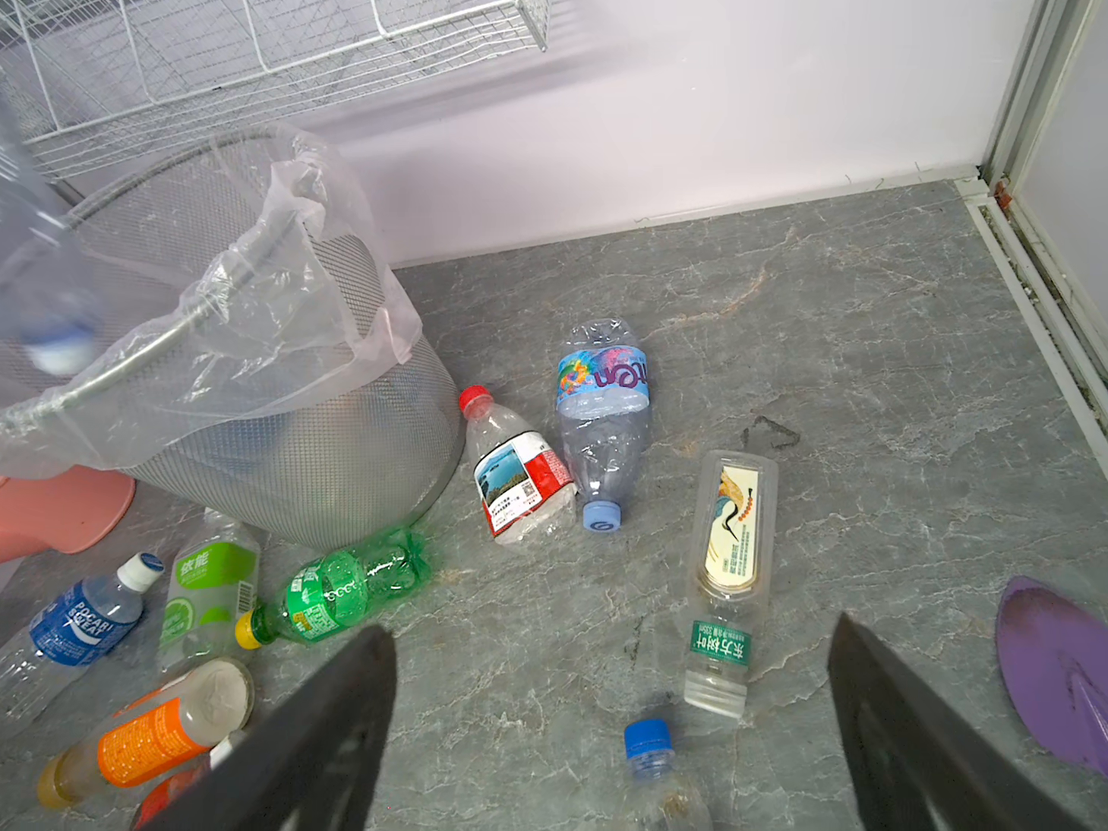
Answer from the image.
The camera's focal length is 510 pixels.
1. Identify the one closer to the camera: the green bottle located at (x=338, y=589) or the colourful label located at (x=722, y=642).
colourful label
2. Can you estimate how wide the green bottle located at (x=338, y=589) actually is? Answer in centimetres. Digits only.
5.9
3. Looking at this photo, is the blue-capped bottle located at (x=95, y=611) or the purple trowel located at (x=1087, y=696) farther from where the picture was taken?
blue-capped bottle
